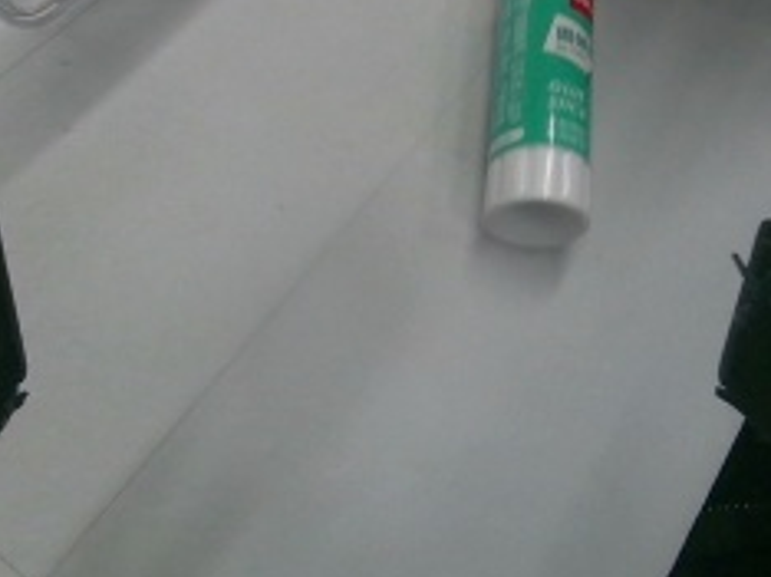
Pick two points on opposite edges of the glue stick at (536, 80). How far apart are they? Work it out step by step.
Physical span ≈ 2.4 cm
Endpoints: (493, 78), (591, 83)
Span in pixels = sqrt((591 - 493)^2 + (83 - 78)^2) = 98 px
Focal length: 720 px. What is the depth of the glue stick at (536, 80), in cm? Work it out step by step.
Distance = focal length * physical span / span in pixels = 720 * 2.4 / 98 = 17.6 cm
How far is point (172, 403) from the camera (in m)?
0.157
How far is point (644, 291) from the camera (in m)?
0.187
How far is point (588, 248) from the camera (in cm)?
18.9
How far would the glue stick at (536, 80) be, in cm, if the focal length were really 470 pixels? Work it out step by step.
Distance = focal length * physical span / span in pixels = 470 * 2.4 / 98 = 11.5 cm
